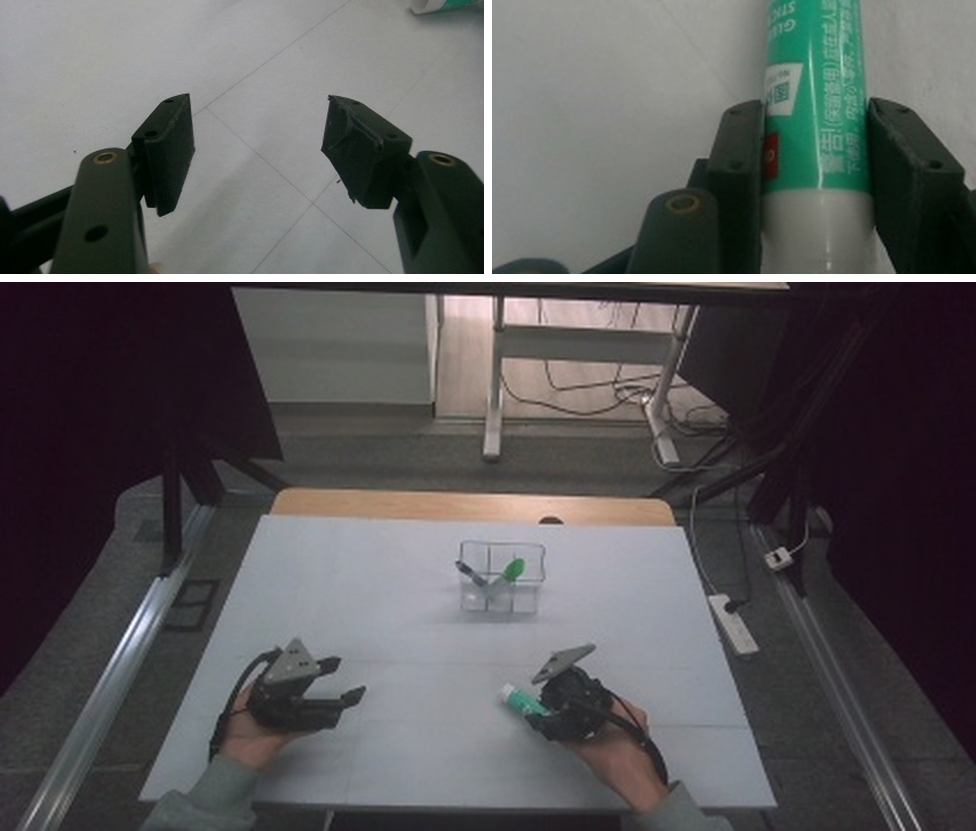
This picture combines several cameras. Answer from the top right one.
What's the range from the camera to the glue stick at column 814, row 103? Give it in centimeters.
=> The glue stick at column 814, row 103 sits about 8.6 cm away.
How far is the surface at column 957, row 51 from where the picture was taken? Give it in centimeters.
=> Approximately 12.3 cm.
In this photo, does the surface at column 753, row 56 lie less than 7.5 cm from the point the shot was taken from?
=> No.
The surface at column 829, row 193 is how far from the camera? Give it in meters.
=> Roughly 0.083 m from the viewpoint.
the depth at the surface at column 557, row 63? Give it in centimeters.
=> Its depth is about 13.8 cm.
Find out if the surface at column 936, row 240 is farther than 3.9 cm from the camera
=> Yes.
